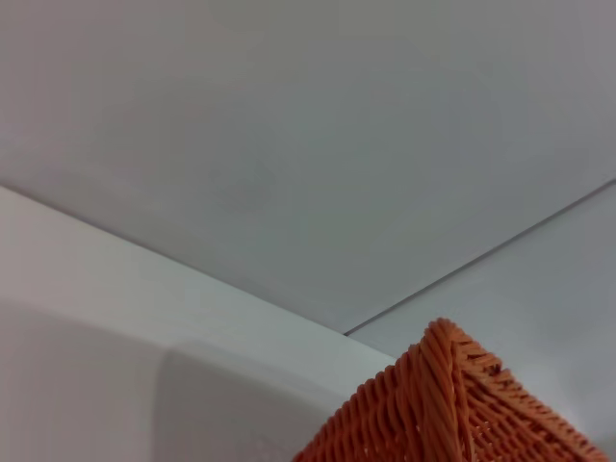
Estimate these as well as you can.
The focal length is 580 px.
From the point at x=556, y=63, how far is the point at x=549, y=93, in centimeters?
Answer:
~1.9 centimeters
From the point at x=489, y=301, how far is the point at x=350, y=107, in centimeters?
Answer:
~24.7 centimeters
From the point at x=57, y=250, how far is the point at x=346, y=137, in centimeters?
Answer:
~15.3 centimeters
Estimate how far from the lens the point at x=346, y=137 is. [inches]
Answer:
~11.9 inches
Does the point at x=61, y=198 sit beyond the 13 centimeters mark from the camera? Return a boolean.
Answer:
true
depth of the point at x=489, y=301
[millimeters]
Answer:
~466 millimeters
